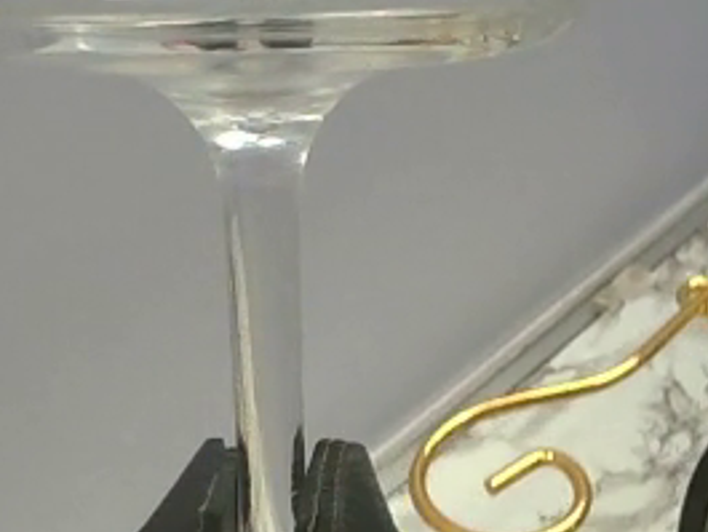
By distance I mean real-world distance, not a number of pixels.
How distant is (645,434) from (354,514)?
0.557 meters

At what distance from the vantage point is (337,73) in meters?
0.114

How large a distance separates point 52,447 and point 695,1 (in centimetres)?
55.9

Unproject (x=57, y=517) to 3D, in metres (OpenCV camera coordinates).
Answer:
(-0.141, 0.120, 0.488)

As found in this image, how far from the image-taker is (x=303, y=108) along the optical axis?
0.116m

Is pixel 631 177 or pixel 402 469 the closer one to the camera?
pixel 402 469

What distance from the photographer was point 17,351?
0.441m

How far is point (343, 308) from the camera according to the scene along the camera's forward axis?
0.594 m

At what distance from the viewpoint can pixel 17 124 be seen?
0.407 meters

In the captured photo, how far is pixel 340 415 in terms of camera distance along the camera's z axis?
62.4 centimetres

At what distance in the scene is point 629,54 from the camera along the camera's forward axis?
0.731 metres

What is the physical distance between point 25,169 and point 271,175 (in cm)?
32.2

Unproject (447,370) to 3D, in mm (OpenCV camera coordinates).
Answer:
(61, 69, 691)

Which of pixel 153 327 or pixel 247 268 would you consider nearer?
pixel 247 268

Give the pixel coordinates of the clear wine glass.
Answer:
(263, 257)

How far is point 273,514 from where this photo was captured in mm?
129

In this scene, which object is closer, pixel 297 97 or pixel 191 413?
pixel 297 97

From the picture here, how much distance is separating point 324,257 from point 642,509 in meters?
0.228
